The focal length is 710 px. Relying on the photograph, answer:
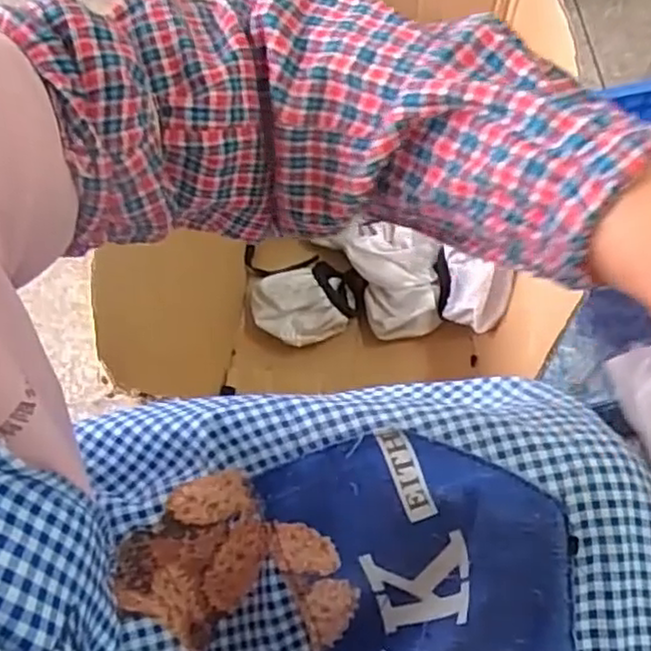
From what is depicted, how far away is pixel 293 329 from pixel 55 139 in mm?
562

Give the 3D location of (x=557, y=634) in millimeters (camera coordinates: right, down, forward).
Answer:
(118, 156, 352)

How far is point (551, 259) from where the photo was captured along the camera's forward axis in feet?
0.80

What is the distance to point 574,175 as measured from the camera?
229 mm

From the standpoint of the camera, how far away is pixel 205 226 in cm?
35.9

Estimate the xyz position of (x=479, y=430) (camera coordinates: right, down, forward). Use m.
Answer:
(0.088, 0.060, 0.400)

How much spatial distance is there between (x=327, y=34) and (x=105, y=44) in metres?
0.09

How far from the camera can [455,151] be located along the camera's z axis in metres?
0.26

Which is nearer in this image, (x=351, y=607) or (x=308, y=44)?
(x=308, y=44)

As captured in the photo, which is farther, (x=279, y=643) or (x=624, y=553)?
(x=279, y=643)

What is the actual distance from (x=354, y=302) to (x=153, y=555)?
18.88 inches

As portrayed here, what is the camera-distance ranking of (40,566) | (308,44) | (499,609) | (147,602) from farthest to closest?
(147,602), (499,609), (308,44), (40,566)

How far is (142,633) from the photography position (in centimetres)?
38.8

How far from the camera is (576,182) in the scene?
0.750 ft

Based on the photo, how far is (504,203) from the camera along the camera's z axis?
25.2 cm

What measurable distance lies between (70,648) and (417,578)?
0.19 m

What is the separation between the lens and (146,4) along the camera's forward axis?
307 mm

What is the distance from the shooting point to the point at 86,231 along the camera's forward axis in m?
0.29

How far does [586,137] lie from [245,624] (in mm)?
334

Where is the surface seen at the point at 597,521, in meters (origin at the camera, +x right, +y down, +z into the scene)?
(0.145, 0.105, 0.372)

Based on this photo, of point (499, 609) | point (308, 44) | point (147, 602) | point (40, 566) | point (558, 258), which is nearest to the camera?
point (558, 258)

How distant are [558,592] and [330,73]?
0.27 metres
